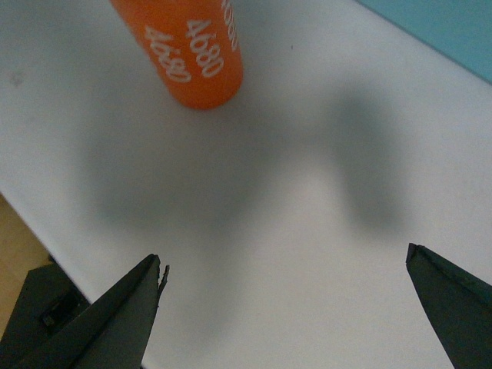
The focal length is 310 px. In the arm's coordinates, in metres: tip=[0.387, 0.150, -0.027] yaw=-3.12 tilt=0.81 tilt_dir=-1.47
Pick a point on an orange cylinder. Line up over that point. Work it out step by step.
Orange cylinder: pixel (188, 36)
Where the gripper would land: (270, 264)
Error right in the picture ≈ -0.033 m
Error up in the picture ≈ 0.088 m
Picture right, in the arm's axes = (cos(yaw), sin(yaw)) = (cos(-3.12), sin(-3.12)) = (-1.000, -0.022)
Picture up, in the arm's axes = (-sin(yaw), cos(yaw)) = (0.022, -1.000)
Move = error right * picture right + error up * picture up = -0.033 * (-1.000, -0.022) + 0.088 * (0.022, -1.000) = (0.035, -0.087) m
New position = tip + move = (0.387, 0.150) + (0.035, -0.087) = (0.422, 0.063) m
Length of the move = sqrt(0.035^2 + (-0.087)^2) = 0.094 m
Lined up before moving (within 0.02 m)? 0.094 >= 0.02, so no
